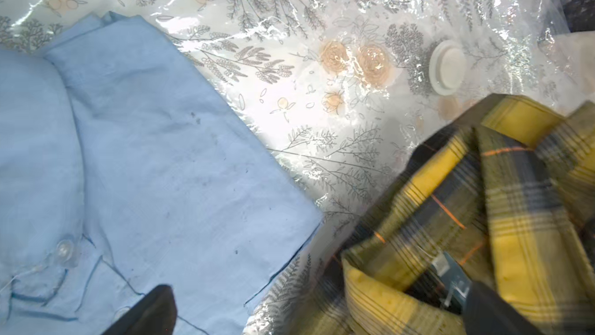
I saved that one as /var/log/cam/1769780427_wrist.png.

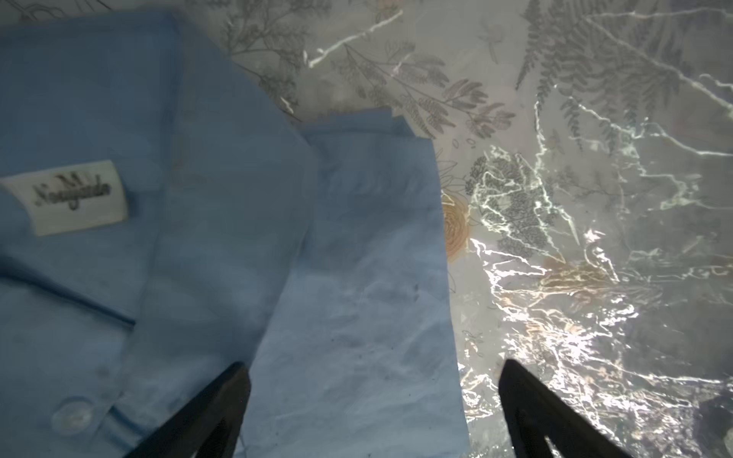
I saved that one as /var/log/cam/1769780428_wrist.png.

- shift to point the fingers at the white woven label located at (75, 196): Left: 11 centimetres; up: 5 centimetres
